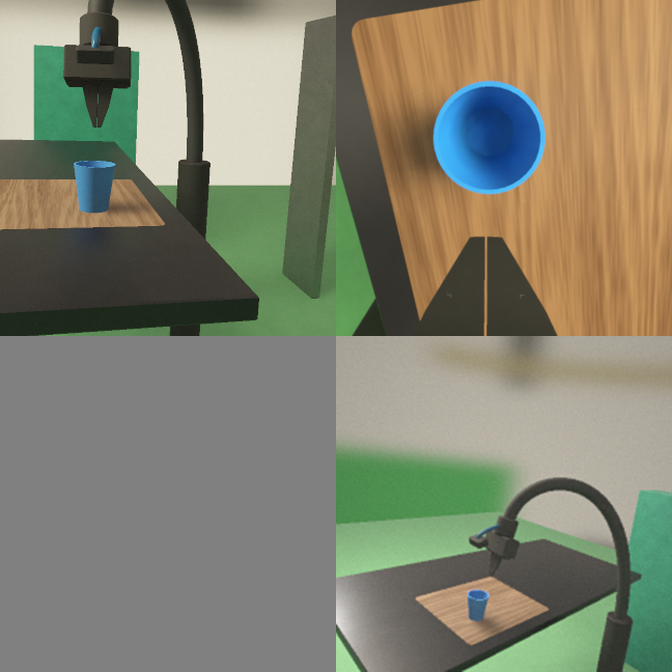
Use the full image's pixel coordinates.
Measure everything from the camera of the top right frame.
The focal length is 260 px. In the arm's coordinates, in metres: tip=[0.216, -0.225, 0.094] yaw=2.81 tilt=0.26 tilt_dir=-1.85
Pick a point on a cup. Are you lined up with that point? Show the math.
Cup: at (489, 137)
Where the gripper would land: (488, 172)
Gap right in the picture ≈ 0.001 m
Gap up in the picture ≈ 0.035 m
Picture right, in the arm's axes = (cos(yaw), sin(yaw)) = (cos(2.81), sin(2.81)) = (-0.946, 0.326)
Picture up, in the arm's axes = (-sin(yaw), cos(yaw)) = (-0.326, -0.946)
Move = gap right × picture right + gap up × picture up = 0.001 × (-0.946, 0.326) + 0.035 × (-0.326, -0.946) = (-0.012, -0.033) m
New position = tip + move = (0.216, -0.225) + (-0.012, -0.033) = (0.204, -0.258) m
Distance to move = √((-0.012)² + (-0.033)²) = 0.035 m
Lined up (within 0.02 m)? 0.035 ≥ 0.02, so no
